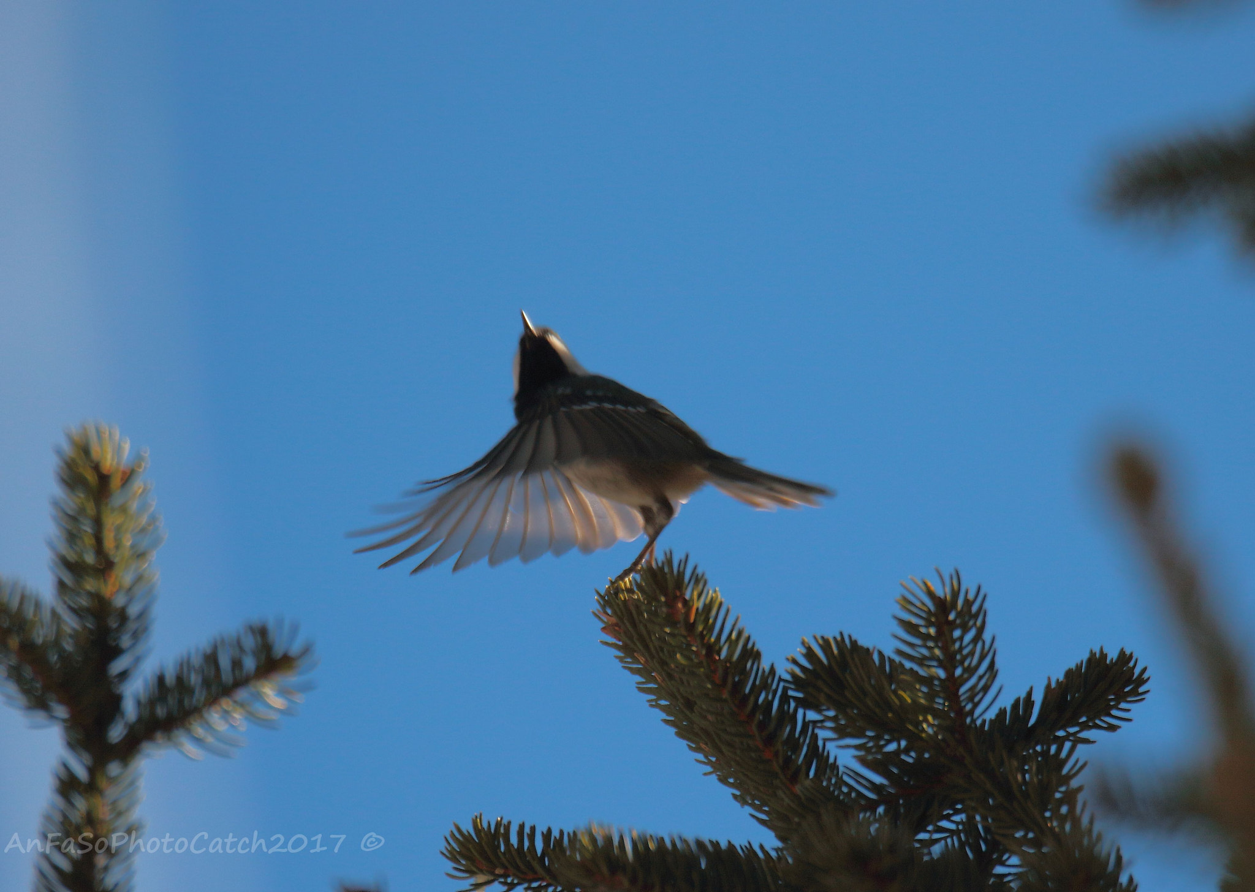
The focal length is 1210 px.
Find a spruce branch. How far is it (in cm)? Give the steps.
Location: (718, 693)
Edges: (628, 582), (811, 808)
Size in the image = sqrt((811 - 628)^2 + (808 - 582)^2) = 291 px
True size: about 8.5 cm
Depth = focal length * true size / size in the image = 1210 * 8.5 / 291 = 35.3 cm
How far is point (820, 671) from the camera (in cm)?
34.6
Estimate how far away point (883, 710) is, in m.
0.331
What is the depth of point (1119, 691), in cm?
32.8
